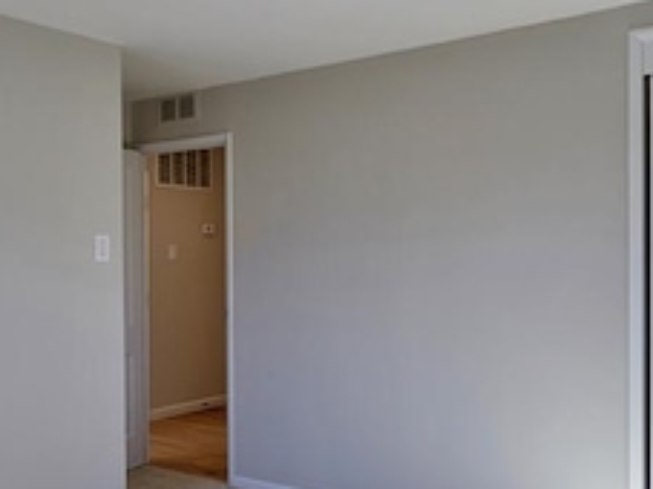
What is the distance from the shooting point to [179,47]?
169 inches

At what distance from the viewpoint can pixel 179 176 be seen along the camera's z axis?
7.74 meters

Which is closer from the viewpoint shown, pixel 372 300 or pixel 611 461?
pixel 611 461

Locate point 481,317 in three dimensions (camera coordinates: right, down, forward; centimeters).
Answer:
(69, 34, 415)

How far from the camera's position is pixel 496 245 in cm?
412

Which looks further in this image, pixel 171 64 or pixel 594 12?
pixel 171 64

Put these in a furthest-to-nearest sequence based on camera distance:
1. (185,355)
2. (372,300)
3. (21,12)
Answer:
(185,355) > (372,300) > (21,12)

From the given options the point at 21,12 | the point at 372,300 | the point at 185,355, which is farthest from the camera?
the point at 185,355

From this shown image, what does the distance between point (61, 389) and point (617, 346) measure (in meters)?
2.34

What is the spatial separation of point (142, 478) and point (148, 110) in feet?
7.08

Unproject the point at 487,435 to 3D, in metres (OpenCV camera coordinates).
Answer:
(0.72, 0.87, 4.10)

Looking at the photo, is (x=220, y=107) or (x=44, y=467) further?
(x=220, y=107)

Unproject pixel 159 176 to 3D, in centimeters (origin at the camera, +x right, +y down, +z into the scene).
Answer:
(-136, -53, 753)

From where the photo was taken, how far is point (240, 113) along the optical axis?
16.5 feet

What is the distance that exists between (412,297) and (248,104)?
1.43m

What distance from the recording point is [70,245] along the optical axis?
3.99 m

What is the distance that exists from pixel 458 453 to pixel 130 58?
95.7 inches

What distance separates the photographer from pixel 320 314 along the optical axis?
4.71 metres

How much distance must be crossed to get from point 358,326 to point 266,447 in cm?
92

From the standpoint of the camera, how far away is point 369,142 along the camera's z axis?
454 centimetres

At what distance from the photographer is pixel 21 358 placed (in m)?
3.75

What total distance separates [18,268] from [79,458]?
0.89 meters

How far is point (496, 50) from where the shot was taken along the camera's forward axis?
413 cm
